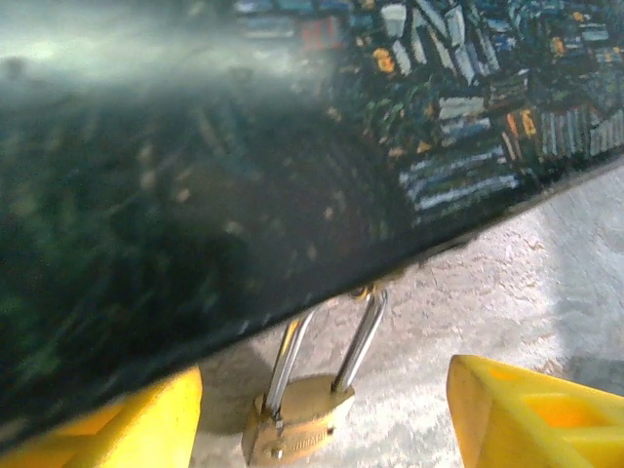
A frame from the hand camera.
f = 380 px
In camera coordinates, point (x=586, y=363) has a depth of 19.7 centimetres.
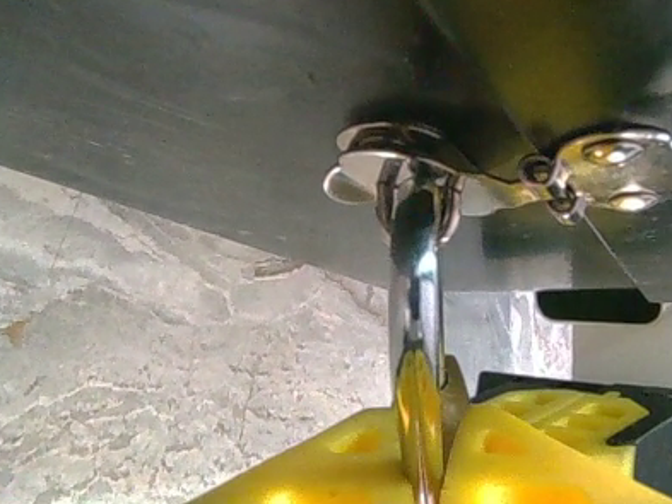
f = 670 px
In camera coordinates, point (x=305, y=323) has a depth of 21.3 centimetres.
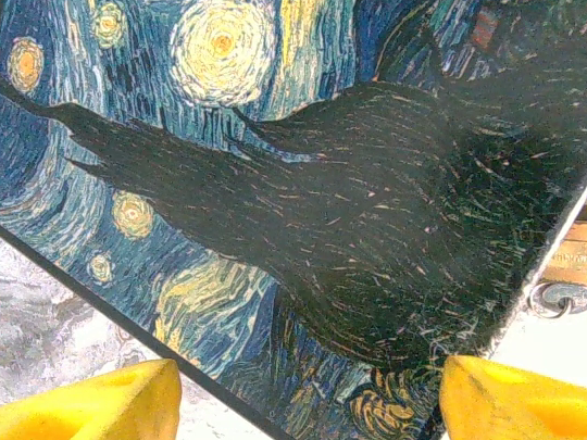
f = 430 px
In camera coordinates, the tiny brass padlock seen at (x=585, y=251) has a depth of 14.8 centimetres.
